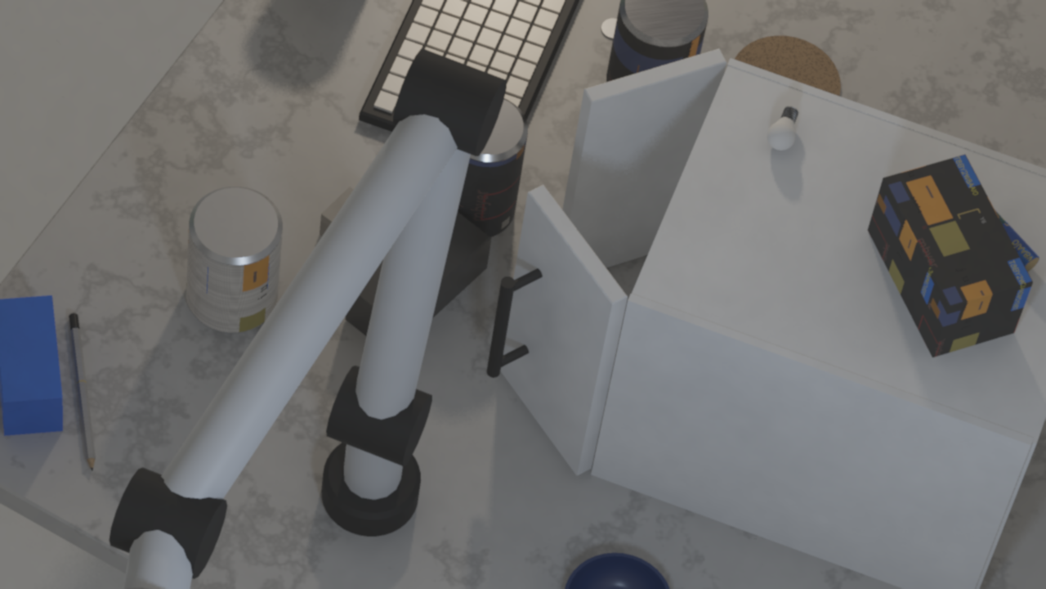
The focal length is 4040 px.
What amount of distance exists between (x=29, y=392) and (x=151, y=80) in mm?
1108

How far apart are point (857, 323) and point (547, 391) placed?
11.75 inches

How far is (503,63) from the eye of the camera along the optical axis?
3.40 m

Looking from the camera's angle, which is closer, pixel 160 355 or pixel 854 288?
pixel 854 288

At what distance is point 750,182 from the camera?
10.052 ft

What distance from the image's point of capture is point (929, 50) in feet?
11.39

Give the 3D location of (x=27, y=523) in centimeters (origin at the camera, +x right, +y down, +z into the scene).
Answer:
(-48.2, 22.2, 392.7)

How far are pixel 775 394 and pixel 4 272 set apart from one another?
1.27 m

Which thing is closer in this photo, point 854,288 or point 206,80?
point 854,288

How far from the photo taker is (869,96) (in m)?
3.44

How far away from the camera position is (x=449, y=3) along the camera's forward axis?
3430mm

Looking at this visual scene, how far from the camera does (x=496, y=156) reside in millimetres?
3226

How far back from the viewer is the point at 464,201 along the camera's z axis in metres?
3.28

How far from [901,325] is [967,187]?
0.11m

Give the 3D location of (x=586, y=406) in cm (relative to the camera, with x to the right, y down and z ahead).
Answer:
(4.9, 8.6, 312.9)

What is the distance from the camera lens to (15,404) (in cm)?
314.9
